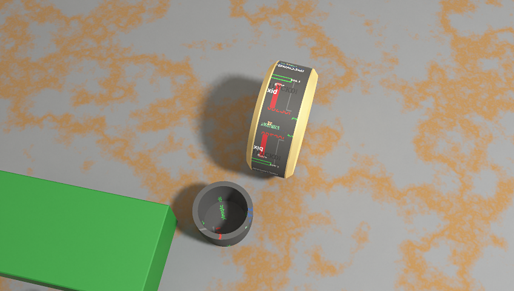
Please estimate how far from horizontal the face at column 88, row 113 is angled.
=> 0 deg
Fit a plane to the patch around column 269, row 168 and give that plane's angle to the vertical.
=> 3 deg
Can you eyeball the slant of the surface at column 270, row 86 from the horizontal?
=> 3 deg
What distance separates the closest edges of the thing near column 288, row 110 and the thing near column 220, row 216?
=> 15mm
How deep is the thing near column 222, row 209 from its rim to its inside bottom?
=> 28mm
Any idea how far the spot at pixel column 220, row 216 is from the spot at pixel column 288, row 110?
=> 104mm
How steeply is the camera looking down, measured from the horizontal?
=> 64 deg
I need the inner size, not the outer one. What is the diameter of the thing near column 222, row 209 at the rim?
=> 36mm
